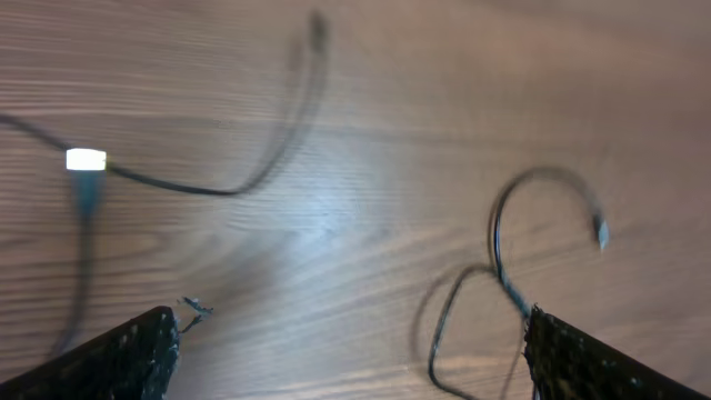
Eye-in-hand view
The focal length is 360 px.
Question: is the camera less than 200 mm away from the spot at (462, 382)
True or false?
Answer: False

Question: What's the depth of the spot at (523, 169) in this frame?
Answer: ~391 mm

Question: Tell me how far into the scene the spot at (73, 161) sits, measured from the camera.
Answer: ~250 mm

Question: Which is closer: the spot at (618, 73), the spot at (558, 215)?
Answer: The spot at (558, 215)

